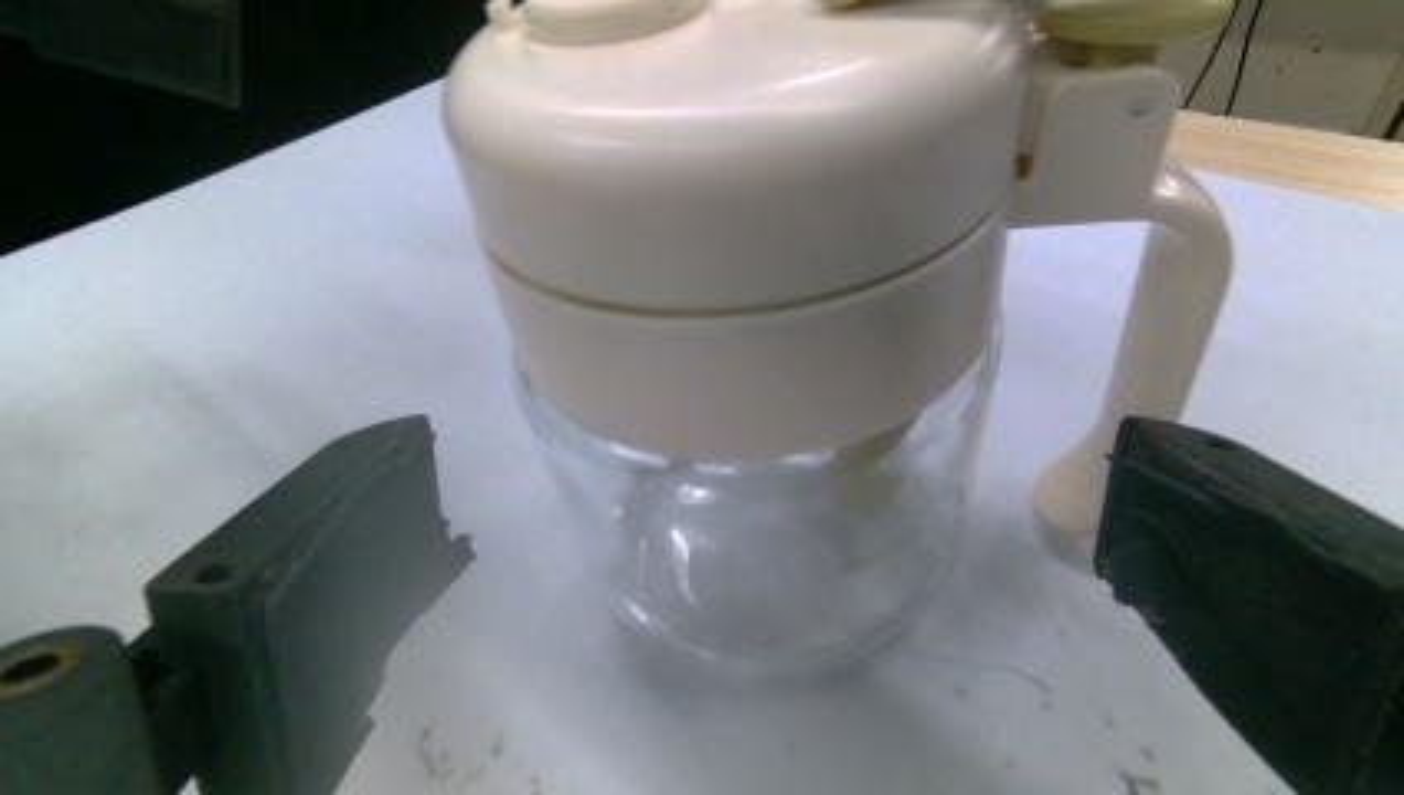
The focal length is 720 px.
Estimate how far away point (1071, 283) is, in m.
0.223
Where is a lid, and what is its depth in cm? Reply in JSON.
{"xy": [730, 154], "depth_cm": 7.1}
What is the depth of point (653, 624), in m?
0.157
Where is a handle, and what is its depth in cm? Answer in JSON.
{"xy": [1187, 263], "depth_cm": 10.8}
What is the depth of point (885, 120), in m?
0.072
